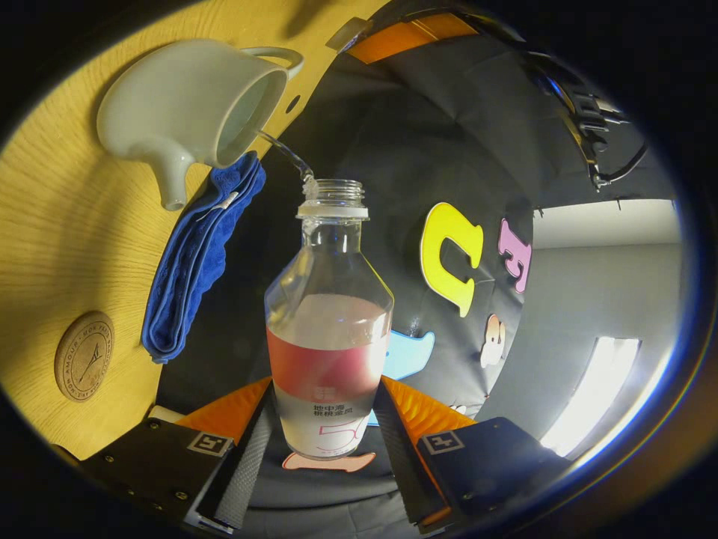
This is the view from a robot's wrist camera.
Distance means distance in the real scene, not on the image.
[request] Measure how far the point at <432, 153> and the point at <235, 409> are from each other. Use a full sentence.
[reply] A string stretched from the point at <432, 153> to the point at <235, 409> would measure 73.5 centimetres.
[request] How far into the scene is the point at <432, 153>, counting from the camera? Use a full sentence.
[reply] The range from the camera to the point at <432, 153> is 59.5 centimetres.
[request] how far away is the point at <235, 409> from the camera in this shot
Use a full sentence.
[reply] In camera coordinates, the point at <235, 409> has a depth of 8.4 centimetres.
